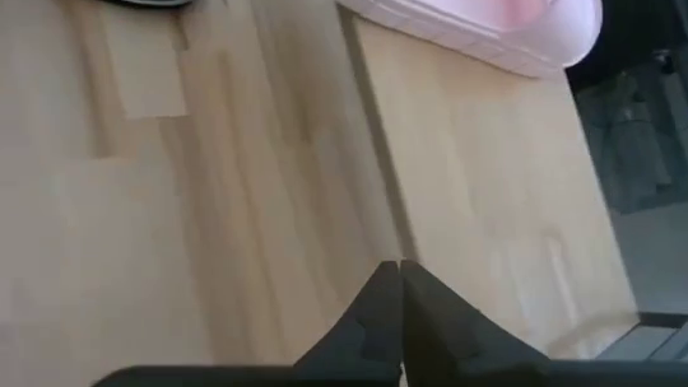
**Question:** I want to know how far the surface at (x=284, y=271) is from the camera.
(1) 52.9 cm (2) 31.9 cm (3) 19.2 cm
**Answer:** 2

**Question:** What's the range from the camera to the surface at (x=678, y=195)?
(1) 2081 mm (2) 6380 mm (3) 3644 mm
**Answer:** 1

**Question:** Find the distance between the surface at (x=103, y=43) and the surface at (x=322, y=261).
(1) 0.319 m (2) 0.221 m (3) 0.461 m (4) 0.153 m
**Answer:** 2

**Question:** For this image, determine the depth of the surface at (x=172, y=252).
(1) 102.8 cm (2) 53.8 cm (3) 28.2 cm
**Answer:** 3

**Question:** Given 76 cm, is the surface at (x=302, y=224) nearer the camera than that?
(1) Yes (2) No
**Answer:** 1

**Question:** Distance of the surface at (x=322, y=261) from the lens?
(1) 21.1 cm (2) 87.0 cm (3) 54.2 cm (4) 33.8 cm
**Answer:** 4

